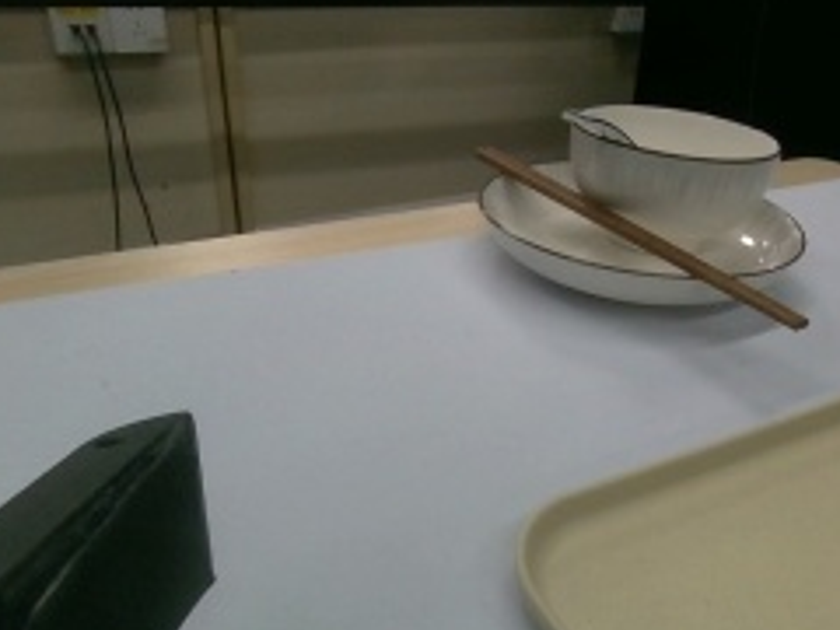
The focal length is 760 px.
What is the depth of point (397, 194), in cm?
173.2
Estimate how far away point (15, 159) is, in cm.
129.1
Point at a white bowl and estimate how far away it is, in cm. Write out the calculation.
Location: (684, 180)
Edge pixels: (572, 138), (762, 201)
Apparent size = √((762 − 572)² + (201 − 138)²) = 200 px
Physical size ≈ 10.5 cm
Depth = focal length × physical size ÷ apparent size = 760 × 10.5 ÷ 200 = 39.9 cm
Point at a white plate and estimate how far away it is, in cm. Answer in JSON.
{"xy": [624, 271], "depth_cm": 35.4}
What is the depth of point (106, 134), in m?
1.349
